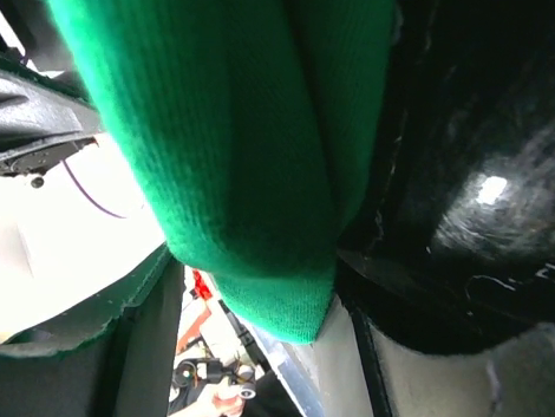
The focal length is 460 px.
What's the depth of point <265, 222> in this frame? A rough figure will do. 72mm
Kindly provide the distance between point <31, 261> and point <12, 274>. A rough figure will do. 61mm
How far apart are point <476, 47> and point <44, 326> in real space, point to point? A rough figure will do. 77mm
